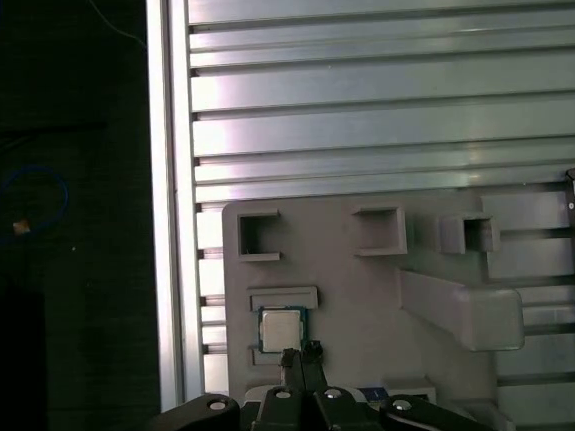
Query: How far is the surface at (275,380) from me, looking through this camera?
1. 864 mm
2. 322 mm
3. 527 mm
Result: 2. 322 mm
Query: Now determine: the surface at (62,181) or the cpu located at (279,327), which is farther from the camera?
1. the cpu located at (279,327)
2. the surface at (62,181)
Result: 2. the surface at (62,181)
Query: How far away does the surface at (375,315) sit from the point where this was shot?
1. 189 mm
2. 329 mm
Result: 2. 329 mm
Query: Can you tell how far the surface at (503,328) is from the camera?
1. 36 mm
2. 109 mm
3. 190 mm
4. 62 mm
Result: 3. 190 mm
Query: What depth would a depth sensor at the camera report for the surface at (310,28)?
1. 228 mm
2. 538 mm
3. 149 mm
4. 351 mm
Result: 4. 351 mm
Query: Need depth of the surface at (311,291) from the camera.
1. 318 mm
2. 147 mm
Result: 1. 318 mm
